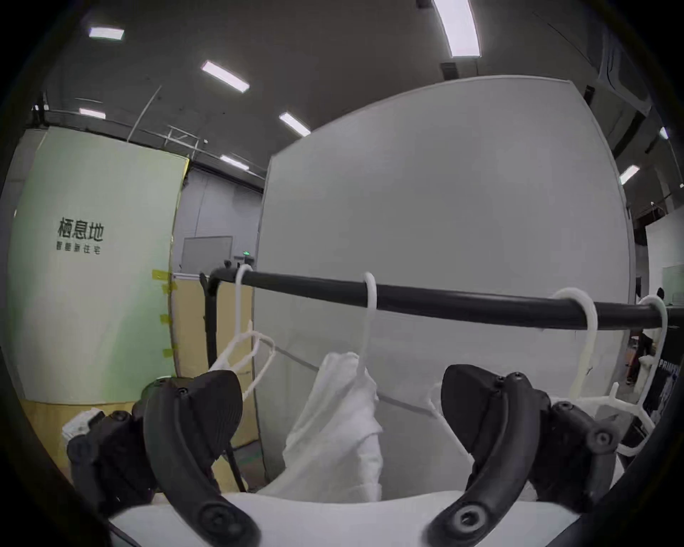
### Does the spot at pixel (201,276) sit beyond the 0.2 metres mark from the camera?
yep

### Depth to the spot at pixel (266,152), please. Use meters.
about 5.44 metres

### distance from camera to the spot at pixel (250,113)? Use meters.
about 3.69 metres

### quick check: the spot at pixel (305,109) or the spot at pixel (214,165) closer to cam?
the spot at pixel (305,109)

